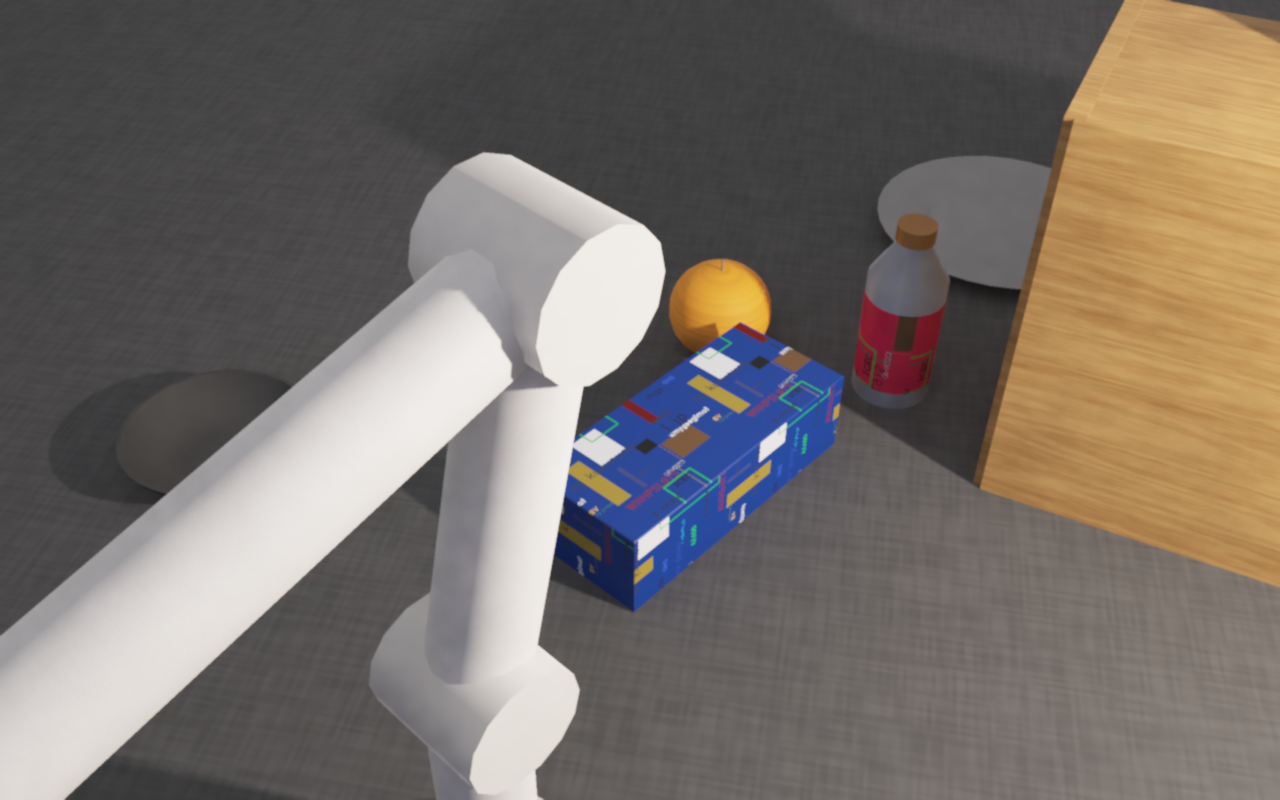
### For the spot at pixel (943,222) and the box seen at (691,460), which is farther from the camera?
spot at pixel (943,222)

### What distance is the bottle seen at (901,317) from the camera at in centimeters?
96.6

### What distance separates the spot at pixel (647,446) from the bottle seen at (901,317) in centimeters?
22.9

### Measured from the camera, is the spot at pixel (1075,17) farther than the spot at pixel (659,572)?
Yep.

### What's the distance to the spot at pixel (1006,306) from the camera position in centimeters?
113.1

